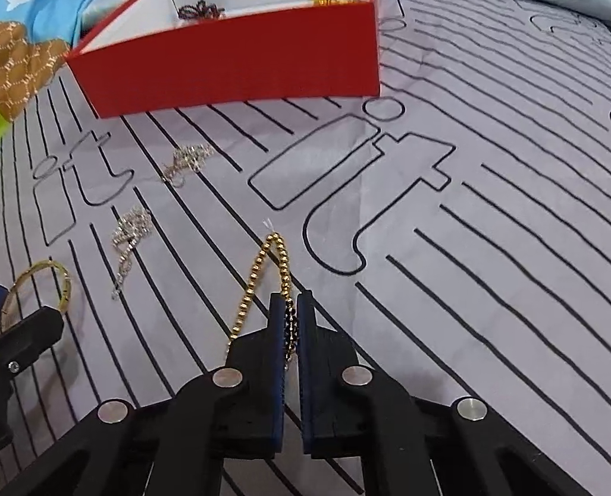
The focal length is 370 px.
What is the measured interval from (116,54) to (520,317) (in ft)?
0.922

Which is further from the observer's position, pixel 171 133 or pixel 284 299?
pixel 171 133

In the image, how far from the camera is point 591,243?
0.459 feet

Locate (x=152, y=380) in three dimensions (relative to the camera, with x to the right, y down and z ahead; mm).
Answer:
(-68, 61, 149)

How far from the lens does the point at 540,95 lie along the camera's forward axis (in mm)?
193

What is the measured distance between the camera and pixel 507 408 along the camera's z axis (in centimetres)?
11.8

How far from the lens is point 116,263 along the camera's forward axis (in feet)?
0.605

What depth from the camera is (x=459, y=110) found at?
19.7cm

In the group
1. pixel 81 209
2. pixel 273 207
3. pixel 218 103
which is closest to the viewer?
pixel 273 207

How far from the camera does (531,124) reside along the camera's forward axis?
0.597 ft

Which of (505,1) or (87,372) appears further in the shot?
(505,1)

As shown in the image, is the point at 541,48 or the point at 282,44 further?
the point at 541,48

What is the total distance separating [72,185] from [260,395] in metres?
0.227

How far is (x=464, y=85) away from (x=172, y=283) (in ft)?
0.693

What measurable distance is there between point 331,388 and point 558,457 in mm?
108

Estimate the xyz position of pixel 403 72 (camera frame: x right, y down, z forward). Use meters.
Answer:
(0.068, -0.117, 0.223)

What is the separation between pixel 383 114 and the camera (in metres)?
0.204

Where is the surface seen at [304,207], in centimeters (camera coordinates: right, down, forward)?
(-0.1, -2.0, 18.1)

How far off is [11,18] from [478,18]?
61.3 cm

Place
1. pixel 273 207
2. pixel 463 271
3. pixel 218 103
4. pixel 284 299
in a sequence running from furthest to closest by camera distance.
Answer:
pixel 218 103, pixel 273 207, pixel 463 271, pixel 284 299

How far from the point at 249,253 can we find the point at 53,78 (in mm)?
396

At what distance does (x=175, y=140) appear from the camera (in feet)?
0.739

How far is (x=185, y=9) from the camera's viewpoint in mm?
321
